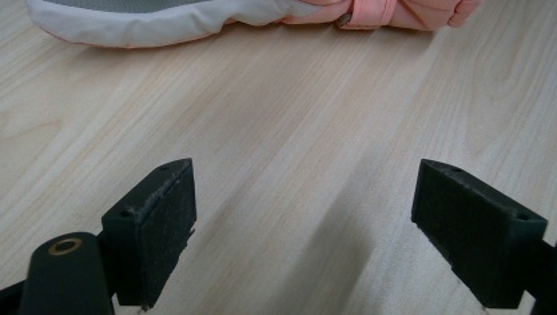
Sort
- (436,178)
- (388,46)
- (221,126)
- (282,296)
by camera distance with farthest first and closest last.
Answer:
(388,46) → (221,126) → (282,296) → (436,178)

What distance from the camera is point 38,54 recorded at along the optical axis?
141 mm

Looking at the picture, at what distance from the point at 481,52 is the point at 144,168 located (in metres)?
0.188

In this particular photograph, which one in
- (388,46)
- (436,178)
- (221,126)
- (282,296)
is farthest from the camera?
(388,46)

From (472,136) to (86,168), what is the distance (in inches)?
7.01

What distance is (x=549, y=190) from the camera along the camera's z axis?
13.3cm

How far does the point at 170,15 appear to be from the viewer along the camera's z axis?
0.410 feet

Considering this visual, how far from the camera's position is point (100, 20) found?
11.8cm

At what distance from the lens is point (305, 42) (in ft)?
0.512

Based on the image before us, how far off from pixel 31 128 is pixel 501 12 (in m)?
0.263

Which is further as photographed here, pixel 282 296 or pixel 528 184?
pixel 528 184

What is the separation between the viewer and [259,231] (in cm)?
11.7

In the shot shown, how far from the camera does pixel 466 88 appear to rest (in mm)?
152

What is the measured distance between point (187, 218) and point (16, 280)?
0.237 feet

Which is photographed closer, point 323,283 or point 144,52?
point 323,283

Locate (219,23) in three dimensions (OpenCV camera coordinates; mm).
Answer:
(-27, -63, 134)

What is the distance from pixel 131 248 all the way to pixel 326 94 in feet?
0.370

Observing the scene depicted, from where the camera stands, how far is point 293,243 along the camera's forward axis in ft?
0.380

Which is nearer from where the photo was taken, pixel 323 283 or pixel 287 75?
pixel 323 283

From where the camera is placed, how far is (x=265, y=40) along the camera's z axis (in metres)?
0.154

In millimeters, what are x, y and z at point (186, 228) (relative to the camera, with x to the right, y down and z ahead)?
(-26, 20, 82)

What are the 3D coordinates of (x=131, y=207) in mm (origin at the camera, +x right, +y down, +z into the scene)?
(-31, 11, 61)

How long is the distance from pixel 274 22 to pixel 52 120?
113 mm
